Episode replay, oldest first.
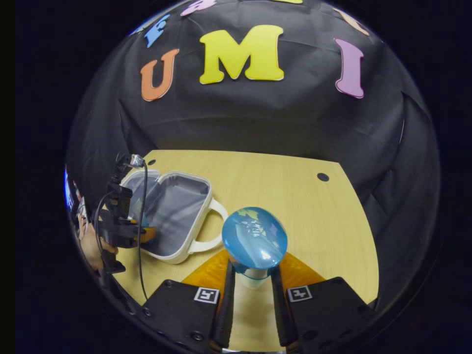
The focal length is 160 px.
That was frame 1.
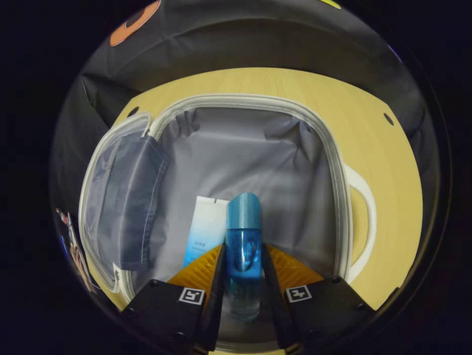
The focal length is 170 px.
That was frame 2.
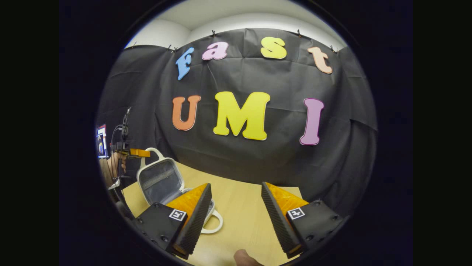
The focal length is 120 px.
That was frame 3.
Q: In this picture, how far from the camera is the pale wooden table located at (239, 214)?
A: 531 millimeters
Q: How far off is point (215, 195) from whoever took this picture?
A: 675 millimeters
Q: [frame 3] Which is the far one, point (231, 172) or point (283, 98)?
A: point (231, 172)
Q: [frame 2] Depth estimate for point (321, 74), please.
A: 393 millimeters
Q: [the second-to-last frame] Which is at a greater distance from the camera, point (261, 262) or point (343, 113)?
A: point (343, 113)
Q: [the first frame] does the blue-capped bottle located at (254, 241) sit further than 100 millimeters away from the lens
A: no
